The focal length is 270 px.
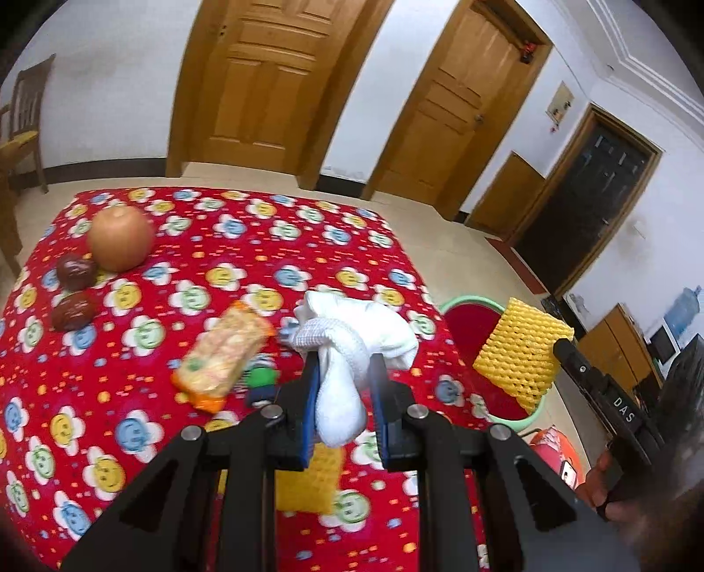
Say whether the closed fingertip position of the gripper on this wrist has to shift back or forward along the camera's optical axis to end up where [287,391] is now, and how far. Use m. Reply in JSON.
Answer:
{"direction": "back", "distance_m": 0.043}

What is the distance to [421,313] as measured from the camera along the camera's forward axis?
32.6 cm

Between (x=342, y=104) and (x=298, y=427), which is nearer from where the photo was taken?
(x=298, y=427)

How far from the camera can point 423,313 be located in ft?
1.070

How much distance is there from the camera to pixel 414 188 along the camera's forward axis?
2176mm

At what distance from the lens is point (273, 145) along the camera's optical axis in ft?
5.151

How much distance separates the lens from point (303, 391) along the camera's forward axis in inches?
3.44

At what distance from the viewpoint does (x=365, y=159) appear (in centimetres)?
163.3

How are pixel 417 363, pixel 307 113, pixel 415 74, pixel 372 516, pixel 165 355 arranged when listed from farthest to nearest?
pixel 307 113 > pixel 415 74 > pixel 417 363 > pixel 165 355 > pixel 372 516

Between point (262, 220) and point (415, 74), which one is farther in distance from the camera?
point (415, 74)

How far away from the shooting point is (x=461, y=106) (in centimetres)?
163.0

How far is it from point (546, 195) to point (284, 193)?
260.1 centimetres

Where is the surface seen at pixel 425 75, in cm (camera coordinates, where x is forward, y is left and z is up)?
(123.7, -47.6, 133.8)

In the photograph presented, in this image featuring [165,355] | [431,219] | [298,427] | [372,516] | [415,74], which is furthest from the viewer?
[431,219]

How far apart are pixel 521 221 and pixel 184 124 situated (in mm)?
3162

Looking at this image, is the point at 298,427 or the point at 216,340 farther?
the point at 216,340

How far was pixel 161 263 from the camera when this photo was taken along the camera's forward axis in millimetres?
234

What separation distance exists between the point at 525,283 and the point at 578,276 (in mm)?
614

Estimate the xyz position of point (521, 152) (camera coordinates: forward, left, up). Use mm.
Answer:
(1840, -1558, 1258)

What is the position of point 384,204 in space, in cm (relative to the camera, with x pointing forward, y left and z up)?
(196.1, -26.6, 65.6)

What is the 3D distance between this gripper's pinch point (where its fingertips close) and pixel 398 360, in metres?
0.028

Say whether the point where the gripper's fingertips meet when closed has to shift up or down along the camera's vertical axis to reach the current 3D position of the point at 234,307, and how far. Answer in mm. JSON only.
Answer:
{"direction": "up", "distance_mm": 21}

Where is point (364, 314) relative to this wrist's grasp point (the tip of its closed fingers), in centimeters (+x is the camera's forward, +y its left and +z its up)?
(0.3, -0.8, 2.3)

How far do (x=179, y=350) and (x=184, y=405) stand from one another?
0.048 meters

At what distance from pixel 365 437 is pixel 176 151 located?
1737mm

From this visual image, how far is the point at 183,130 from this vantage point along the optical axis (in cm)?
117.2

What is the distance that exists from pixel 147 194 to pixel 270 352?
29.9 centimetres
